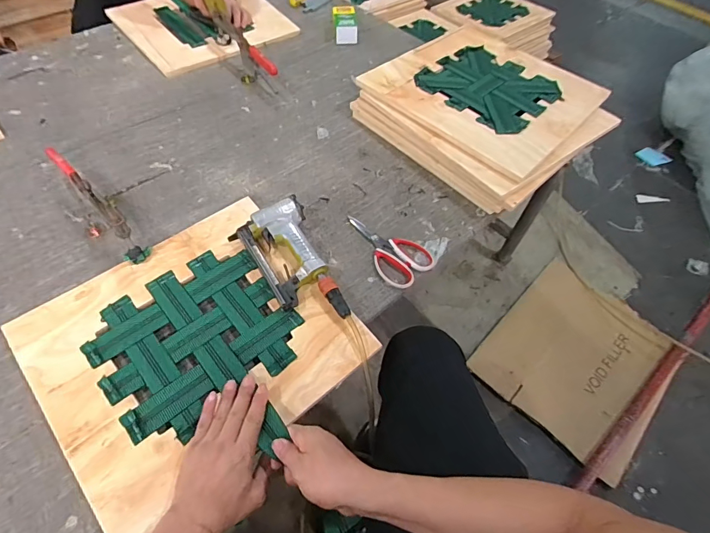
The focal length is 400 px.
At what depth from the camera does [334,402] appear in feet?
3.649

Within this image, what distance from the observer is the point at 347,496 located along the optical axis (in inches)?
17.00

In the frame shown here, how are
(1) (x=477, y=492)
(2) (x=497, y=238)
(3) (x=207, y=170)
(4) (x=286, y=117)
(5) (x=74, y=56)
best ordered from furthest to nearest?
(2) (x=497, y=238)
(5) (x=74, y=56)
(4) (x=286, y=117)
(3) (x=207, y=170)
(1) (x=477, y=492)

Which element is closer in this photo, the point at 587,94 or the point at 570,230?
the point at 587,94

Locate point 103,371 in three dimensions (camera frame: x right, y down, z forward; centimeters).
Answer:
(-36.9, 15.4, 58.5)

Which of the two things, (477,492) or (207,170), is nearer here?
(477,492)

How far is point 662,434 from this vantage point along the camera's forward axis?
3.654 ft

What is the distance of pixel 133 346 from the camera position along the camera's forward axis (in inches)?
23.88

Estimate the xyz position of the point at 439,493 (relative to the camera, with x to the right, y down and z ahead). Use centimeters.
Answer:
(9.0, 24.1, 42.4)

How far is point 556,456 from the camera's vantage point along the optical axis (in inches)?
40.95

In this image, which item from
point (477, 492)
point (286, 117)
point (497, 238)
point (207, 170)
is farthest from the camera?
point (497, 238)

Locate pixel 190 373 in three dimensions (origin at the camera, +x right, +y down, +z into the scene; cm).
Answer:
(-24.2, 15.8, 59.0)

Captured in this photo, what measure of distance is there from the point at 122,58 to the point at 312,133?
0.601 meters

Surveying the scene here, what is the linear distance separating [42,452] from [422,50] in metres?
1.094

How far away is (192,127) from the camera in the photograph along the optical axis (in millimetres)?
917

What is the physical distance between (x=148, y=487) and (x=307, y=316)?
1.004 ft

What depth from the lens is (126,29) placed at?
1132 mm

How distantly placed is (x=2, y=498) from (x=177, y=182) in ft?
1.862

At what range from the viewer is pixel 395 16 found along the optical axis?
5.747ft

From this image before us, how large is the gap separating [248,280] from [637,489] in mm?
1061

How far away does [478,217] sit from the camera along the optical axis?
80.7 centimetres

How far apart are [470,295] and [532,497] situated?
37.60 inches

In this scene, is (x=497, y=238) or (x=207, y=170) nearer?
(x=207, y=170)
